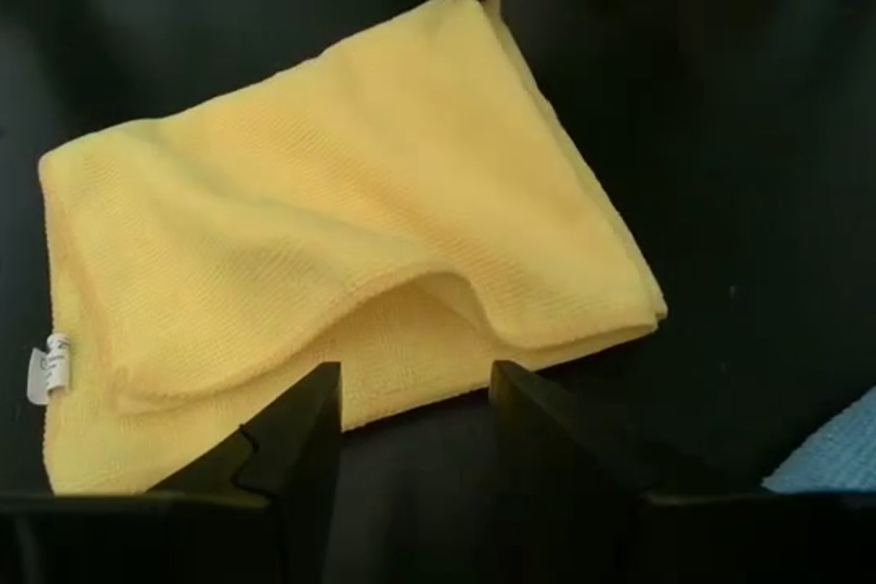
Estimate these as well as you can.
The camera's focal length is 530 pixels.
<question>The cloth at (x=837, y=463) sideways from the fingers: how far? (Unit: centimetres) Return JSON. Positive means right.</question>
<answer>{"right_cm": 9.8}</answer>
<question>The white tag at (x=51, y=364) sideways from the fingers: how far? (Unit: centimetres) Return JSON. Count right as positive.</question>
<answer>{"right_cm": -11.4}</answer>
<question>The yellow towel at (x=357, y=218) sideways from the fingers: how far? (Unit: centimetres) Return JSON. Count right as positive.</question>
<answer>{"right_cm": -1.5}</answer>
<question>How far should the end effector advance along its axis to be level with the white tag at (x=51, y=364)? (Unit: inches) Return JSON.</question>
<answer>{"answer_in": 2.1}</answer>
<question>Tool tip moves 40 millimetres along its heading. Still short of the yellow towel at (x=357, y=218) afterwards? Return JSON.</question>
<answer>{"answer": true}</answer>
